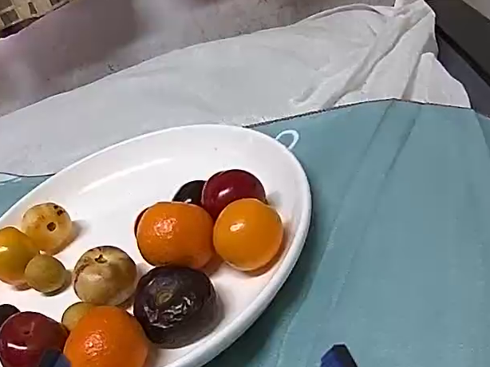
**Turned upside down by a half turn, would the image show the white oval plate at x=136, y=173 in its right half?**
yes

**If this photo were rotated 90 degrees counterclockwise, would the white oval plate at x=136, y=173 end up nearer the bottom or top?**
bottom

